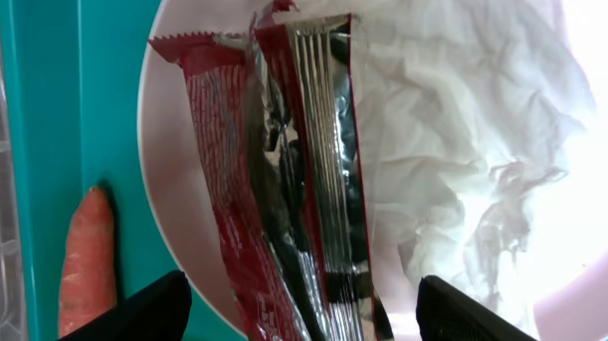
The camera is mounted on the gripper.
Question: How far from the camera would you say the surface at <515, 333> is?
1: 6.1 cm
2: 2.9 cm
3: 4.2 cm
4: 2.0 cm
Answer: 1

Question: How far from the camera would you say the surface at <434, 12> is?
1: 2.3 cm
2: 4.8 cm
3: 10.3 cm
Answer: 3

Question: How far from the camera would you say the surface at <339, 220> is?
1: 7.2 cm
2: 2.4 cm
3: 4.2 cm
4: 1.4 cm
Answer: 1

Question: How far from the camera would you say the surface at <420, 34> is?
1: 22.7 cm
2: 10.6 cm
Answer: 2

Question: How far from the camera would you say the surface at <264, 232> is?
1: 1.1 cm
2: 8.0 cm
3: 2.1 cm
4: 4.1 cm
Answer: 2

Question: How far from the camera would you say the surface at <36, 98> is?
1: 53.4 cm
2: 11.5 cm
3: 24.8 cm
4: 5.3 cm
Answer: 2

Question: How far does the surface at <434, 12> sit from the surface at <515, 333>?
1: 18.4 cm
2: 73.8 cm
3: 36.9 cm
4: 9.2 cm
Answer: 4

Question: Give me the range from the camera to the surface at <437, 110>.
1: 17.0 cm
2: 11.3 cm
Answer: 2

